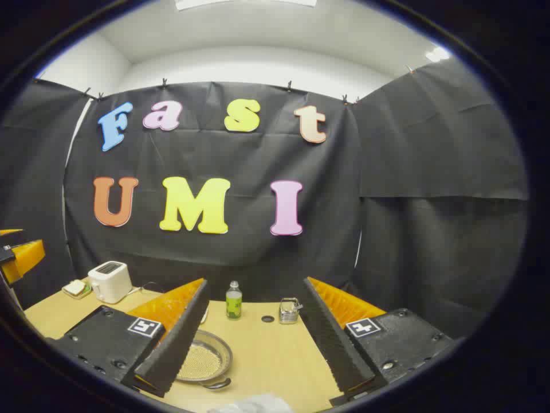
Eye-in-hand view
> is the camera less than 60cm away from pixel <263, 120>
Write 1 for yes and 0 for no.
0
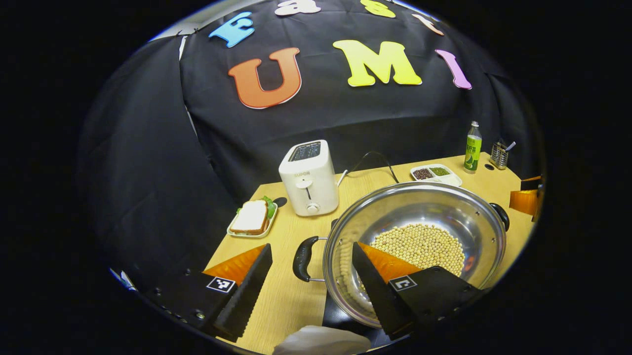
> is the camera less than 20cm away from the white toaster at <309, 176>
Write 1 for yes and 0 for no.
0
